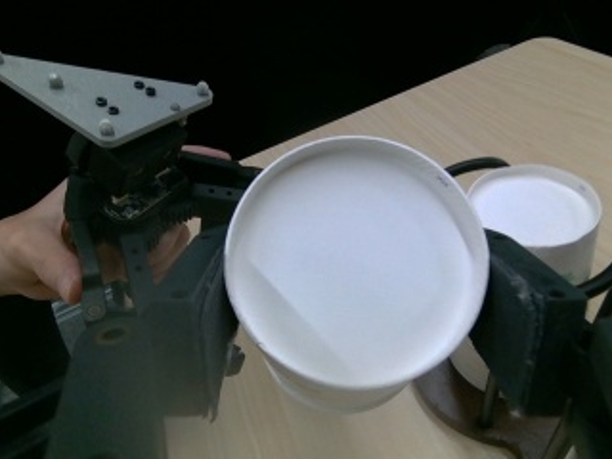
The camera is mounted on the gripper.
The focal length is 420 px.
Question: Depth estimate for point column 270, row 341, please.
Answer: 7.8 cm

Question: How much extra distance from the camera does point column 217, row 155 have compared with point column 113, row 299?
Answer: 8.0 cm

Question: the depth at point column 528, row 234?
Answer: 16.8 cm

Question: Which of the two, point column 218, row 243 or point column 356, row 437, is further from the camera?
Answer: point column 356, row 437

Question: In this picture, how far from the camera is point column 174, row 249?
Answer: 25.4 cm

Question: Estimate the real-world distance between point column 218, row 243 and point column 528, row 234.
Answer: 13.4 cm

